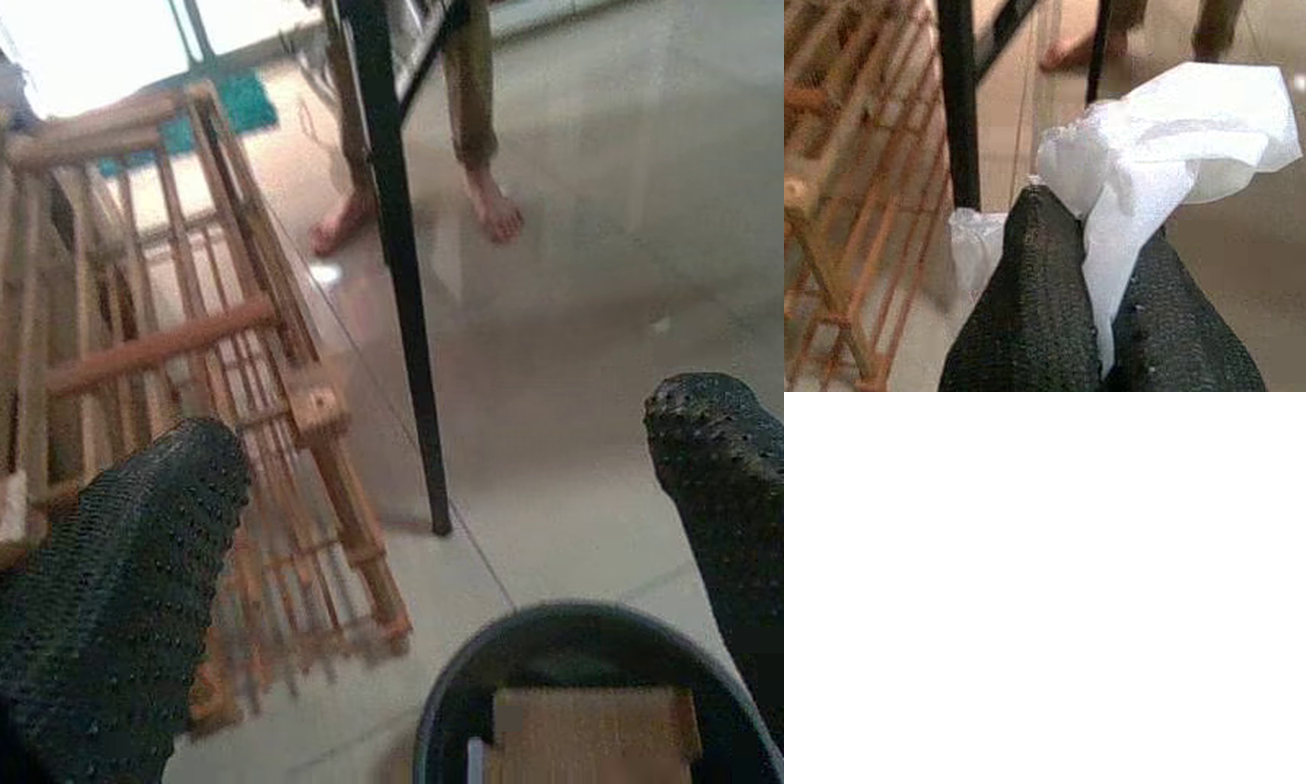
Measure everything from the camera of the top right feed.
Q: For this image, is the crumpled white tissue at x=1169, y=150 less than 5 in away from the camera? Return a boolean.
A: True
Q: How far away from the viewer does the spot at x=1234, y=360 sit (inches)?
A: Close to 2.5 in.
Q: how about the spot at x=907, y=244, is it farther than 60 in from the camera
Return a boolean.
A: False
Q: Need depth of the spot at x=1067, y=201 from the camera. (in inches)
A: 3.2 in from the camera.
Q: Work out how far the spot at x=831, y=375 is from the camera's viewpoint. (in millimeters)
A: That's 800 mm.
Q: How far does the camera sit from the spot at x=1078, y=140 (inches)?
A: That's 3.2 in.
